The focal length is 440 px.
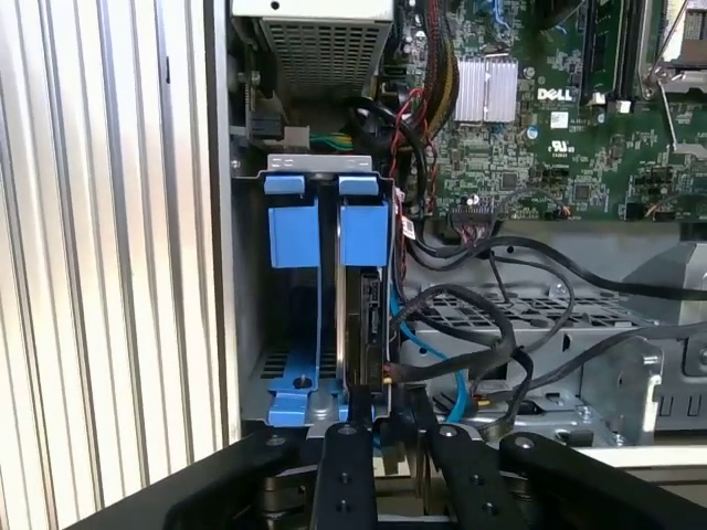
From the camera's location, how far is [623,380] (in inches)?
9.04

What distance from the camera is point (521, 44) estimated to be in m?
0.311

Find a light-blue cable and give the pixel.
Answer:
(425, 348)

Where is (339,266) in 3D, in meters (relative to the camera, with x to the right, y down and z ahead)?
(-0.006, -0.002, 0.197)

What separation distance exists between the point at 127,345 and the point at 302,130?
0.233 meters

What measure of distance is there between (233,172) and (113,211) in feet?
0.679

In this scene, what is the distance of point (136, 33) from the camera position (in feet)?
1.035

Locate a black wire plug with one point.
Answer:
(389,372)

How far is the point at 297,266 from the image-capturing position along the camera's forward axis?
190 millimetres

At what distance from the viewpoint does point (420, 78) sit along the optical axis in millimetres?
310

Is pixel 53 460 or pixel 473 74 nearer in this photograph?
pixel 473 74

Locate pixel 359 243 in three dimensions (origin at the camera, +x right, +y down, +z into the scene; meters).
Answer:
(0.003, -0.012, 0.191)

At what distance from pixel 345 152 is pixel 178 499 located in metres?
0.215

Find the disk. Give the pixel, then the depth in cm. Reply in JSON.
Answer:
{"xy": [365, 322], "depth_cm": 20.2}

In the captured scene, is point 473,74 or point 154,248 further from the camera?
point 154,248

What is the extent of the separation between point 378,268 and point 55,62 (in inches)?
11.62

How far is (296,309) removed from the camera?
339 mm

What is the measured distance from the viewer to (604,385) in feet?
0.810

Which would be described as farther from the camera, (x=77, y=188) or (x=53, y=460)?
(x=53, y=460)

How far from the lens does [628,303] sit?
308mm
